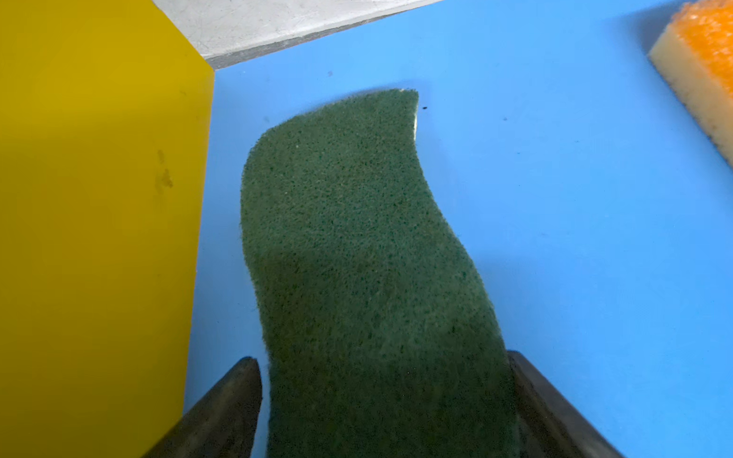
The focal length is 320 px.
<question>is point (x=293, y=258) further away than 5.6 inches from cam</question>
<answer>no</answer>
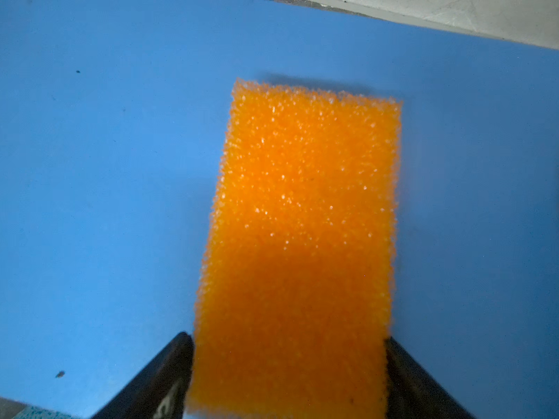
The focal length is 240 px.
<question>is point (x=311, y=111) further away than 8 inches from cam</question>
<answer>no</answer>
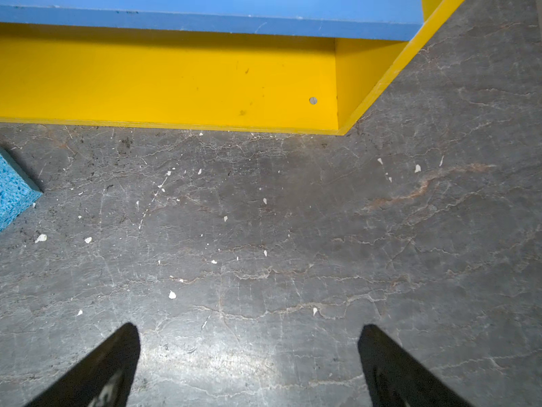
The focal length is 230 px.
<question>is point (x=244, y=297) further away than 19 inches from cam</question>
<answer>no</answer>
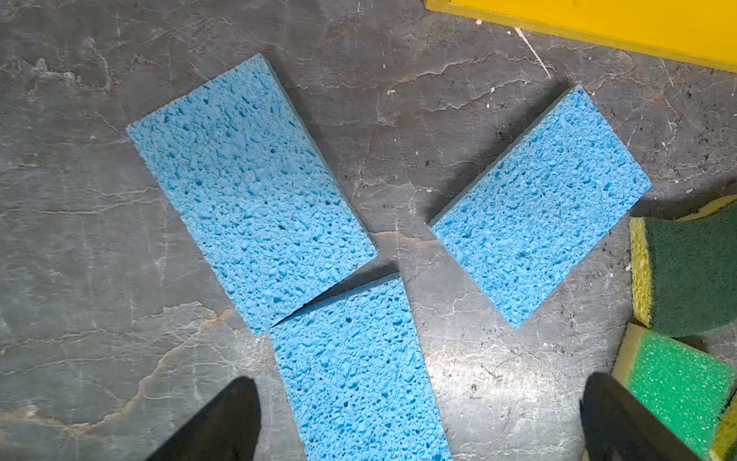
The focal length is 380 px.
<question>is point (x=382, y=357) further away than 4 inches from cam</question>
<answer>yes</answer>
